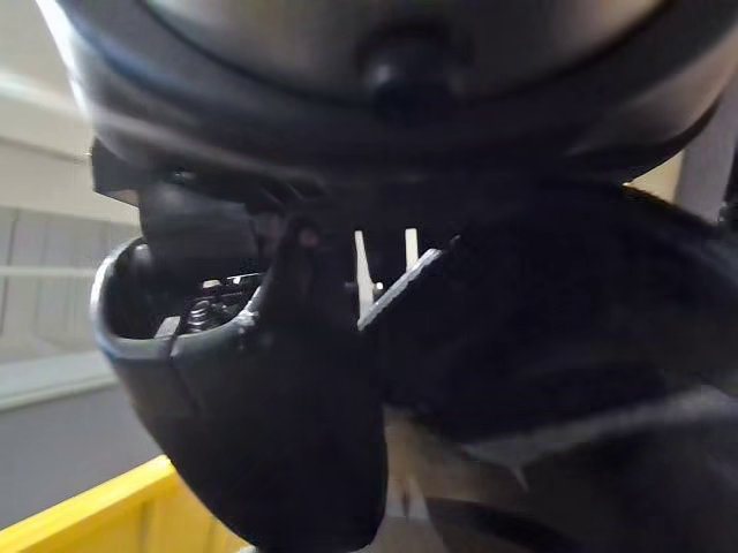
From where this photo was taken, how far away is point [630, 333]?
63 millimeters
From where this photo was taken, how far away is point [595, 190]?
64 millimeters
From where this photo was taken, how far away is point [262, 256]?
61 millimeters
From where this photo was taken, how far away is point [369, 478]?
69 millimeters
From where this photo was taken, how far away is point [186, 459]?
61 millimeters
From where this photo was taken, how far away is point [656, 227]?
61 millimeters
